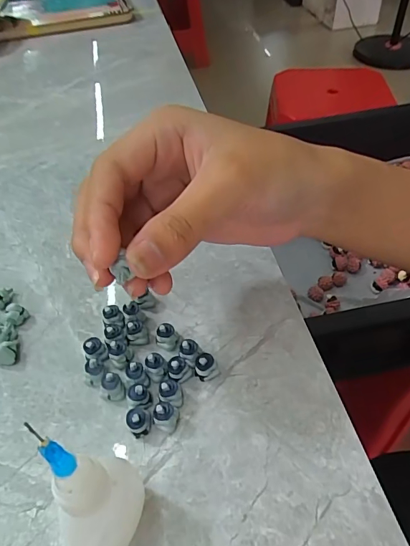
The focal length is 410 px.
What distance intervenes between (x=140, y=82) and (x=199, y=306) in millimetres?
326

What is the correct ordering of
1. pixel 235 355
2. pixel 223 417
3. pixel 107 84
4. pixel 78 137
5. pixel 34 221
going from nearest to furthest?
pixel 223 417 → pixel 235 355 → pixel 34 221 → pixel 78 137 → pixel 107 84

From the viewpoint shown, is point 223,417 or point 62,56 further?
point 62,56

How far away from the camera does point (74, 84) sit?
1.493ft

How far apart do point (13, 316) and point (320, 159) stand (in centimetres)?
18.5

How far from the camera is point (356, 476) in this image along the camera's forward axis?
0.18 m

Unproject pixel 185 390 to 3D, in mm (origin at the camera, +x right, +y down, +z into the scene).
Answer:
(-10, 60, 209)

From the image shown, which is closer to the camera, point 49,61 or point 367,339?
point 367,339

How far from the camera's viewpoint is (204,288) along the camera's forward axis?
0.837 ft

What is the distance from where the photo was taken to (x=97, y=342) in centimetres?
21.7

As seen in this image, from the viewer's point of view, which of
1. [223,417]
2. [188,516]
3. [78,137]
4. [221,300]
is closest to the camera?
[188,516]

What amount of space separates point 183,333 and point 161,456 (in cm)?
6.7

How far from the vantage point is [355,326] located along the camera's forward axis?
389mm

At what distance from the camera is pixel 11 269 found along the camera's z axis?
27.1 cm

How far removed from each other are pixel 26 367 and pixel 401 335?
362 millimetres

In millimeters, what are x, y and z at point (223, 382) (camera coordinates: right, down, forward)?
(9, 56, 210)

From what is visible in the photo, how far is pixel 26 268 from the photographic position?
27.1 centimetres

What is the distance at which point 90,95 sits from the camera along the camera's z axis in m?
0.43

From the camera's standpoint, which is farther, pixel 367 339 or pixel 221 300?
pixel 367 339

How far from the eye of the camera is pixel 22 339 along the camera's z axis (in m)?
0.23

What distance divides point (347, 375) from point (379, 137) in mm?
452

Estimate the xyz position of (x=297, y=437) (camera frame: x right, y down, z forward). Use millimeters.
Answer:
(43, 76, 191)
